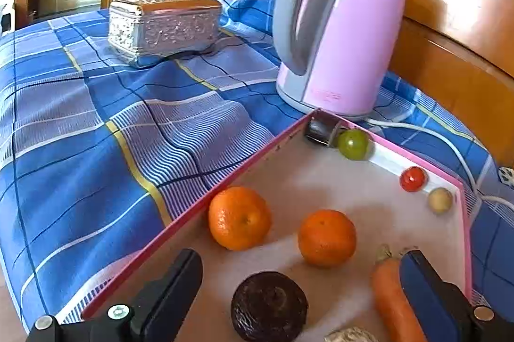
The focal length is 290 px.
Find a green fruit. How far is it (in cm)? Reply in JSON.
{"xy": [353, 140], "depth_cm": 29.3}
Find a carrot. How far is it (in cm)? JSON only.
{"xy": [406, 334], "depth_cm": 14.4}
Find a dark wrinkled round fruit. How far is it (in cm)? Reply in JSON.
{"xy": [269, 306], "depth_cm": 13.5}
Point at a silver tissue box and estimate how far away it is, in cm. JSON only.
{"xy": [149, 29], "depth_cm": 33.9}
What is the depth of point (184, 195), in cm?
19.9
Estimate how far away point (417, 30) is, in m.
0.448
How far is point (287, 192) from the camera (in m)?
0.239
